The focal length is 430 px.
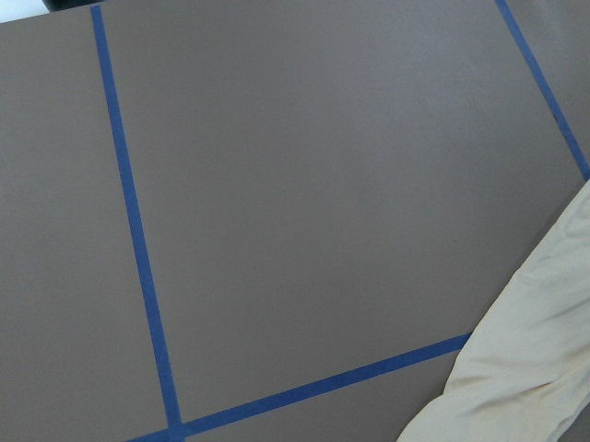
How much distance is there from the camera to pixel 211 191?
36.2 centimetres

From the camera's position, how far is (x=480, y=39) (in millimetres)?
421

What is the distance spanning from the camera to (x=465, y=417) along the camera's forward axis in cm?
31.8

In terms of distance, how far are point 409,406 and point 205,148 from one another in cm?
26.6

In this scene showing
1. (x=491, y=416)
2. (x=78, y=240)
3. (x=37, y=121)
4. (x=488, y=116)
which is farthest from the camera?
(x=488, y=116)

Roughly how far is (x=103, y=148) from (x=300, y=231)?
0.183 m

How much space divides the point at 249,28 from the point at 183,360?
305mm

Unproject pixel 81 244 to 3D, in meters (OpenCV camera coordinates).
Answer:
(-0.172, 0.017, 0.344)

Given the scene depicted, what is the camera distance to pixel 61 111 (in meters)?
0.374

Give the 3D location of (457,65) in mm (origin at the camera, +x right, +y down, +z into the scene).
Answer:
(156, -151, 411)

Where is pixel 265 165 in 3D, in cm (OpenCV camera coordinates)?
(-2.6, -5.1, 37.2)

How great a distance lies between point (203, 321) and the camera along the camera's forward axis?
1.092 ft

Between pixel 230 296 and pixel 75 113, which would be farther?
pixel 75 113

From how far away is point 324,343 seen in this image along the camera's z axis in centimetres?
33.3

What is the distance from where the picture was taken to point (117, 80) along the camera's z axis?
0.386 m

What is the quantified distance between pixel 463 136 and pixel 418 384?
0.219 meters

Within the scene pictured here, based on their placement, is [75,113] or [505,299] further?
[75,113]

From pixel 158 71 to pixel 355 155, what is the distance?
0.195m

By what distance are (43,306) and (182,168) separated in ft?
0.497

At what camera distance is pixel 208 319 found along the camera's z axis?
33.4 centimetres

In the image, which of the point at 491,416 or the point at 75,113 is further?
the point at 75,113

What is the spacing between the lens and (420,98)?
39.9cm

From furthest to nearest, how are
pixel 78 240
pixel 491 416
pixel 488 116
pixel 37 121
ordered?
1. pixel 488 116
2. pixel 37 121
3. pixel 78 240
4. pixel 491 416
